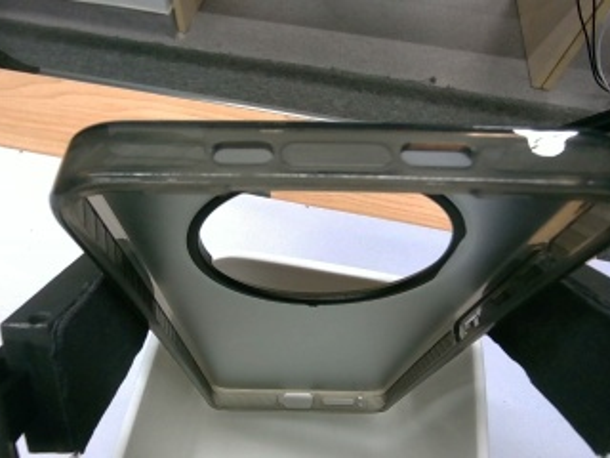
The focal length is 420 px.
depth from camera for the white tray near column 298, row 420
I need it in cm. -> 18.9 cm.
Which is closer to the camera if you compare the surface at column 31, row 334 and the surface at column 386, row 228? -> The surface at column 31, row 334.
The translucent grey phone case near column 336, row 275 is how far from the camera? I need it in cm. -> 13.7 cm.
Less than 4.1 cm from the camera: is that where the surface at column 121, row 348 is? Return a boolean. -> False
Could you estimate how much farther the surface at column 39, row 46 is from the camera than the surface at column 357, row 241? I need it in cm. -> 108.3 cm.
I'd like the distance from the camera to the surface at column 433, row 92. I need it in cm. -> 133.2 cm.
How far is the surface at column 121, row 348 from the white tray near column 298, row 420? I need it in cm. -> 13.0 cm.
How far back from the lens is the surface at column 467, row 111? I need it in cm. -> 129.6 cm.
